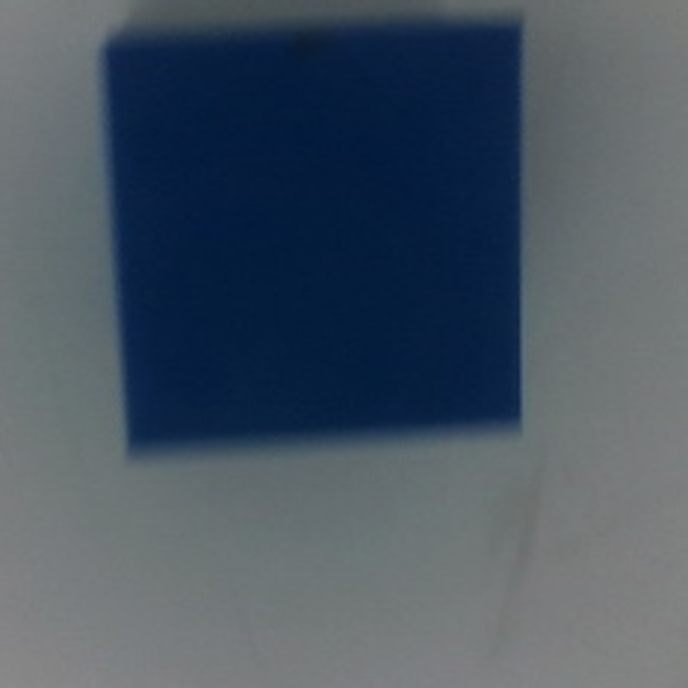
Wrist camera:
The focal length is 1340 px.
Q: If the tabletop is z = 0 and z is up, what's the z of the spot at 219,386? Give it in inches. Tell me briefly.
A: It's 1.9 in up.
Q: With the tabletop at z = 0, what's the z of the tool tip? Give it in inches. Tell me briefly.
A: I'd estimate 4.0 in.
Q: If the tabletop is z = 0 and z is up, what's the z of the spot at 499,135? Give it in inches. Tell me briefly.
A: Its height is 1.8 in.
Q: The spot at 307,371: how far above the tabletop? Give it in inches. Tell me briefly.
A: Its height is 1.9 in.
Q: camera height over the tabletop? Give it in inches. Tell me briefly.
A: It's 8.3 in up.
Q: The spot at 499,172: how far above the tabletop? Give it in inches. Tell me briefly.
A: It's 1.7 in up.
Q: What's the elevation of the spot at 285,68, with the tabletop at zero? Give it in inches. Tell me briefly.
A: Its height is 1.9 in.
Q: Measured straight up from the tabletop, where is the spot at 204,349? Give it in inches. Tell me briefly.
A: Its height is 1.9 in.
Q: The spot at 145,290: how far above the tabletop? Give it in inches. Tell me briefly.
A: Its height is 1.9 in.
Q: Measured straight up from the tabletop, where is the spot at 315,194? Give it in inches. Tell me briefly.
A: Its height is 1.9 in.
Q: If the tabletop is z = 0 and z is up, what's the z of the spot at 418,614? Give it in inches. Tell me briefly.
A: It's 0.0 in up.
